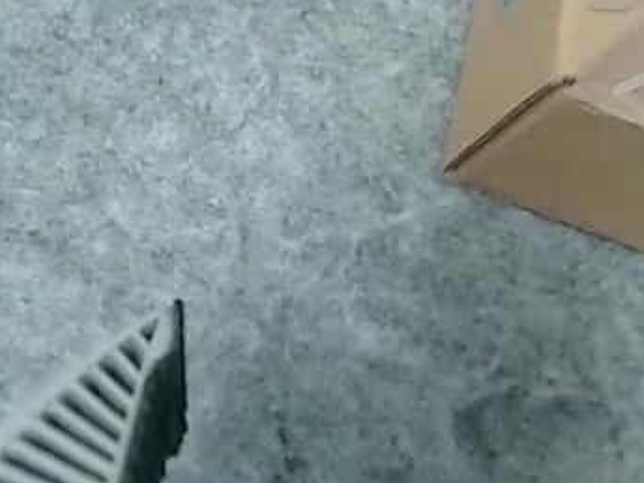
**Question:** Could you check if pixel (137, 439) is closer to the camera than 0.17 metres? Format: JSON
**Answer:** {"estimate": true}

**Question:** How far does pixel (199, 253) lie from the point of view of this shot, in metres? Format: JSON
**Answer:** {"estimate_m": 0.171}

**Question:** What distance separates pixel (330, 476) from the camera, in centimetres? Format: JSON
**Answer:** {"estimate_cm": 16.5}

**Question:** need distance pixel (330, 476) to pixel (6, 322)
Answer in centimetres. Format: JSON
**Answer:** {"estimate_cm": 6.9}

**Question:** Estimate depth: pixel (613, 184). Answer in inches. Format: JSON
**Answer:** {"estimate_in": 6.7}

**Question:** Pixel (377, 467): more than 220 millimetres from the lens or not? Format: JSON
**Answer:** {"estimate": false}

